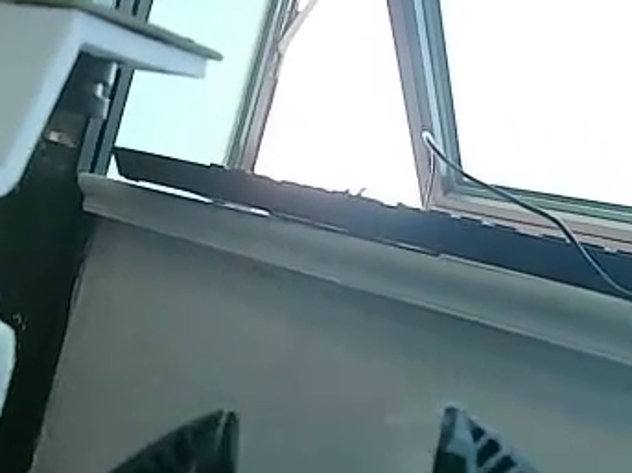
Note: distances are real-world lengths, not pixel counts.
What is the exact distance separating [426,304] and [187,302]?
0.204m

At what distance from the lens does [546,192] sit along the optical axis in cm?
85.8

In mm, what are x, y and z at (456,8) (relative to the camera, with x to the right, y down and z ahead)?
(145, -236, 875)

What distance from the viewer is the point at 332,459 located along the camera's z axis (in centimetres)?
50.1

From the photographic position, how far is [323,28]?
2.676 feet

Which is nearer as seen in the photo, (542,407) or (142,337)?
(542,407)

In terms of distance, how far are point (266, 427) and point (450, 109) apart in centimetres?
46.7

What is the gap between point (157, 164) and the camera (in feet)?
1.999

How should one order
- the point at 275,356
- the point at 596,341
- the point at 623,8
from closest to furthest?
the point at 596,341, the point at 275,356, the point at 623,8

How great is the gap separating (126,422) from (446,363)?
0.866 ft

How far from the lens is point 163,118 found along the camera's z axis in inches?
29.20

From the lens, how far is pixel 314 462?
50.8 centimetres

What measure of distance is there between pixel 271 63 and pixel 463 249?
39.6cm

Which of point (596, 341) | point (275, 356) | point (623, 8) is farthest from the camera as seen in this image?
point (623, 8)

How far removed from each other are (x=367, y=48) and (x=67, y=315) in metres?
0.398

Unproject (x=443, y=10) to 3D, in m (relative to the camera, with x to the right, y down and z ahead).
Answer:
(0.131, -0.233, 0.871)

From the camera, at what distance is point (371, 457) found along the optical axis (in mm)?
486

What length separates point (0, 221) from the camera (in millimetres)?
641

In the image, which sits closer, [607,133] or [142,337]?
[142,337]

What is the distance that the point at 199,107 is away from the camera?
767 mm

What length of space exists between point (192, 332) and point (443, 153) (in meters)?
0.400

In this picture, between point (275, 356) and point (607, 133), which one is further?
point (607, 133)

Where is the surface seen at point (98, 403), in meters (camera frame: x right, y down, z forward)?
(-0.166, 0.128, 0.628)
